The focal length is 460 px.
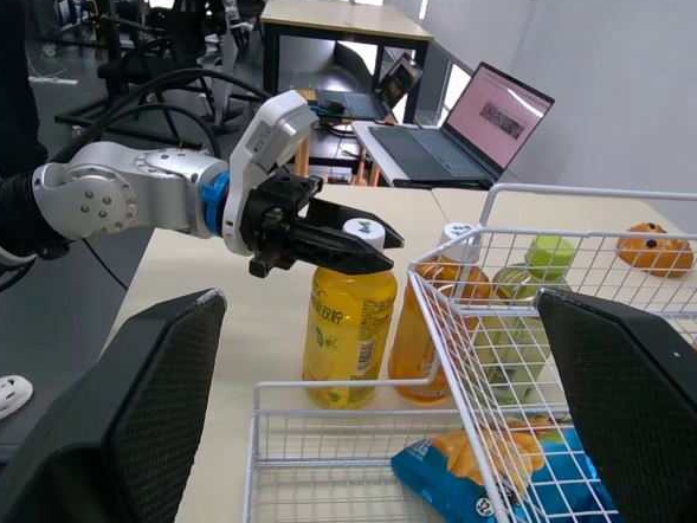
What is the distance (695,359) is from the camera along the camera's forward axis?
0.220ft

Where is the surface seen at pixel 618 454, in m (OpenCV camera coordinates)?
(0.044, 0.032, 0.075)

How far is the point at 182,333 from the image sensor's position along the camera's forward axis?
7.8 centimetres

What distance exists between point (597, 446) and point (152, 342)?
0.077 metres

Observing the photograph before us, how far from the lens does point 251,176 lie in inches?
11.68

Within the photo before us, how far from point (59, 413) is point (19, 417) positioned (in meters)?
1.324

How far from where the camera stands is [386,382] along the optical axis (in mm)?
307

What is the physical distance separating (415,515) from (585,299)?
0.272 meters

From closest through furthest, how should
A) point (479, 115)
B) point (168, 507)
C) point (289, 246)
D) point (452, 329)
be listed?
point (168, 507)
point (452, 329)
point (289, 246)
point (479, 115)

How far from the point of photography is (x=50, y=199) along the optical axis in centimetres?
31.3

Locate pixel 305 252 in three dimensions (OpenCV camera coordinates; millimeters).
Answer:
(-29, -6, 312)

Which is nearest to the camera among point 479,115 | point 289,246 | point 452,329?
point 452,329

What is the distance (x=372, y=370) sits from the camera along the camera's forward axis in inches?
14.15

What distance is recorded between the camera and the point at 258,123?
27.7 centimetres

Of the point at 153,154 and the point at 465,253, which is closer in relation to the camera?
the point at 465,253

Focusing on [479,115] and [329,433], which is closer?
[329,433]

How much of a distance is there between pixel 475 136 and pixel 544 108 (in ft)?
0.643

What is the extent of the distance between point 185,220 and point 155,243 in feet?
0.726

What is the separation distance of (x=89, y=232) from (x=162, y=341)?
0.299 meters

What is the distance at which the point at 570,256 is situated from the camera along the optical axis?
324 millimetres

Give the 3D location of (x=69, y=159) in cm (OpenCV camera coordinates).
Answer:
(-20.6, -7.5, 33.7)

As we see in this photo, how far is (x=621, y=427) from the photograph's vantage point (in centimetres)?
7.4

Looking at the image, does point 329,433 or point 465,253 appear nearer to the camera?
point 465,253
